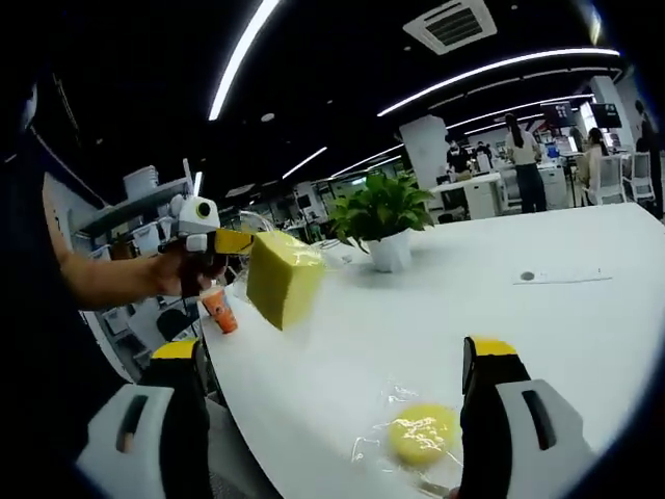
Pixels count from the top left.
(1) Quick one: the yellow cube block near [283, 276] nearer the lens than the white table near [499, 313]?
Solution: yes
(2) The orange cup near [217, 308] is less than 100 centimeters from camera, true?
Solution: yes
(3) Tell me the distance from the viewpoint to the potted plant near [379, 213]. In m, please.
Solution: 0.613 meters
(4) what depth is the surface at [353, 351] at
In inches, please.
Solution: 15.8 inches
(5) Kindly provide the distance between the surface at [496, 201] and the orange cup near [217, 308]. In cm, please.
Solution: 324.0 centimeters
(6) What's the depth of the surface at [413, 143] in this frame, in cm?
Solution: 476.9 centimeters
